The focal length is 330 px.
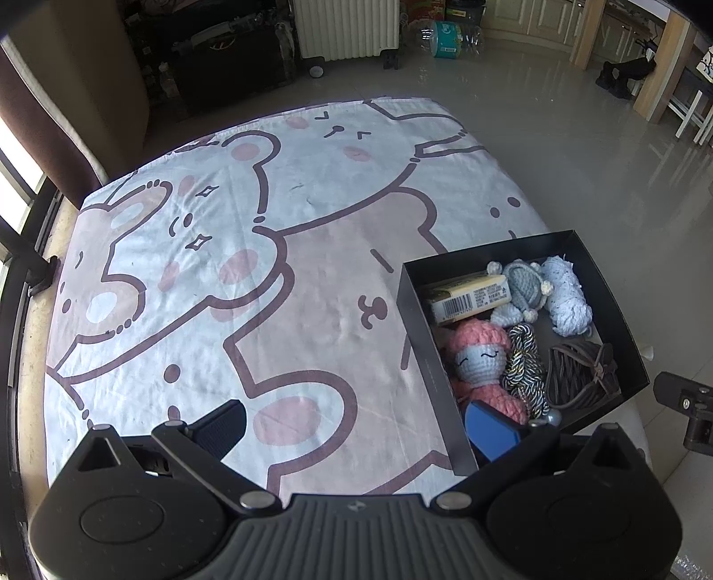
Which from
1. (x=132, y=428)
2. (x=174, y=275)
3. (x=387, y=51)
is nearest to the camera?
(x=132, y=428)

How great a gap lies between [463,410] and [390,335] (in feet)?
0.338

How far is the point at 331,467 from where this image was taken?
0.887 ft

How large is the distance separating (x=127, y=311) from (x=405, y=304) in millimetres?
333

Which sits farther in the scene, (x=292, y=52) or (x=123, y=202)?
(x=292, y=52)

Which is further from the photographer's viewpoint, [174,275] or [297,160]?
[297,160]

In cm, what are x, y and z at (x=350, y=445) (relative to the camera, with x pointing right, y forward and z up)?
(-0.4, 27.8, -10.4)

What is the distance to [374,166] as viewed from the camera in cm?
42.3

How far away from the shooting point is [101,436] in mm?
74

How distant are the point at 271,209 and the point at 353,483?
328 millimetres

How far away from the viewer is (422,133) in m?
0.459

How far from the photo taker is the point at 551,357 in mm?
254

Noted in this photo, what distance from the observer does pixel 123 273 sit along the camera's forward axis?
14.66 inches

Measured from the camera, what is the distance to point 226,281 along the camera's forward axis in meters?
0.351

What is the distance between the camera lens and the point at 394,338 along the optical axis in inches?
12.47

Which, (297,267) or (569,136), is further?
(569,136)

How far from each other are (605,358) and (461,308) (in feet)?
0.467

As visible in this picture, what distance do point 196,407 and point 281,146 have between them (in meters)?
0.395

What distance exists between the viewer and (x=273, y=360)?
1.021 feet

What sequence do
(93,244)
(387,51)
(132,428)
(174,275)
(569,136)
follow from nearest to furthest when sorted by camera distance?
1. (132,428)
2. (174,275)
3. (93,244)
4. (569,136)
5. (387,51)

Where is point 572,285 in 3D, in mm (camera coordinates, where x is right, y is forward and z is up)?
(219, 282, 41)

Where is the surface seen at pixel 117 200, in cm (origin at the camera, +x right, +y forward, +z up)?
(-41.4, 44.0, 21.7)

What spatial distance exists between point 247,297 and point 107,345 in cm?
20.1
